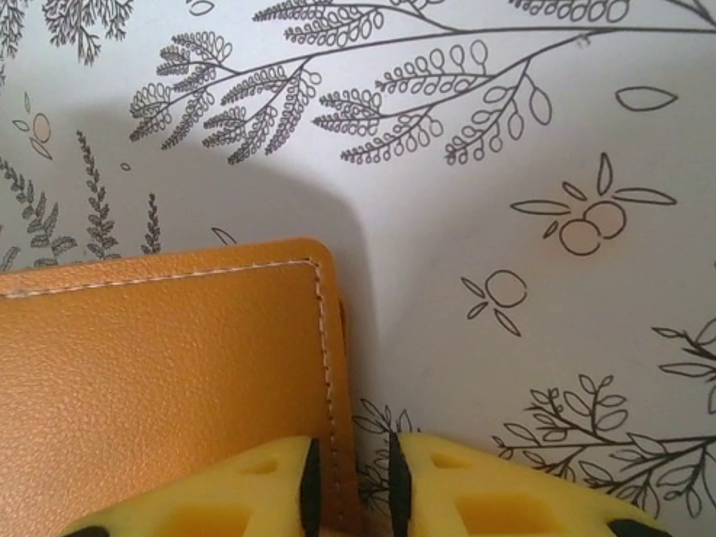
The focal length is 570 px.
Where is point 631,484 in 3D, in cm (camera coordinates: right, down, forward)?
(3.7, 2.9, 7.8)

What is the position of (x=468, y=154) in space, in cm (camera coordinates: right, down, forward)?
(1.6, -1.7, 8.2)

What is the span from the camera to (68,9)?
0.406 feet

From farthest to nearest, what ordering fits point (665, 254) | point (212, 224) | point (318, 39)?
point (212, 224), point (318, 39), point (665, 254)

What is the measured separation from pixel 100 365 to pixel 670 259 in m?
0.082

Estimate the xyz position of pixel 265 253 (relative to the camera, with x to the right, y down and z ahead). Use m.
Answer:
(-0.014, -0.002, 0.087)

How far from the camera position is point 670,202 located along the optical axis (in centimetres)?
6.9

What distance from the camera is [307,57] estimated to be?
9.3 centimetres

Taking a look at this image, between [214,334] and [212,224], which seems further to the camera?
[212,224]

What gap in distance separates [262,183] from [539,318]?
5.3 cm

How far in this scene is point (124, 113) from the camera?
12.0 cm

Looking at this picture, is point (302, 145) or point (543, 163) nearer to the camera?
point (543, 163)

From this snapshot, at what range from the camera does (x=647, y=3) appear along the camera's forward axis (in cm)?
6.6

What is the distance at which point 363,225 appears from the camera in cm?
9.3

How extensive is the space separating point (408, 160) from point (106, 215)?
7.9 cm

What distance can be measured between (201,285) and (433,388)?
40 mm

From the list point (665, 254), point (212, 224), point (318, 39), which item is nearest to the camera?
point (665, 254)

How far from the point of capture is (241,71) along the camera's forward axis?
0.101 meters

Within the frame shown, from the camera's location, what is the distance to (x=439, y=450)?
0.275 feet

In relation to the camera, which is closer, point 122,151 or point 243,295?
point 243,295

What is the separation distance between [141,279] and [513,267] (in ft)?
0.180

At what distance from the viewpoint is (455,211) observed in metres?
0.084
